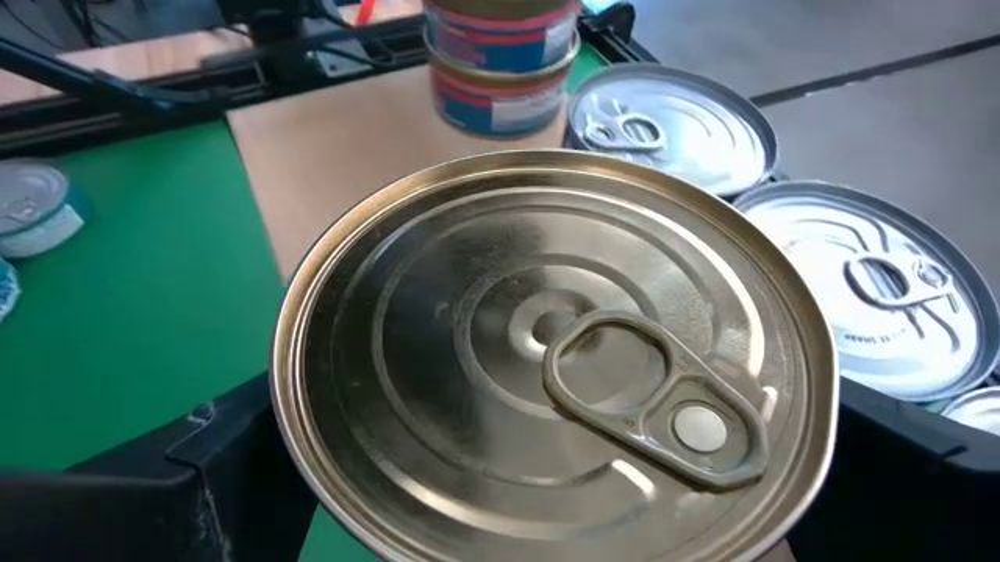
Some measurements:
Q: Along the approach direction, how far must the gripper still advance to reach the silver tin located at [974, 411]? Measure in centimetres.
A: 2.6 centimetres along the approach axis.
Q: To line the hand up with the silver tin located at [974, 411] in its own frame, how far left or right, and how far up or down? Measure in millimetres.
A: Shift 124 millimetres to the right and 29 millimetres down.
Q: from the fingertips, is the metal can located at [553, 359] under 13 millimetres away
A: no
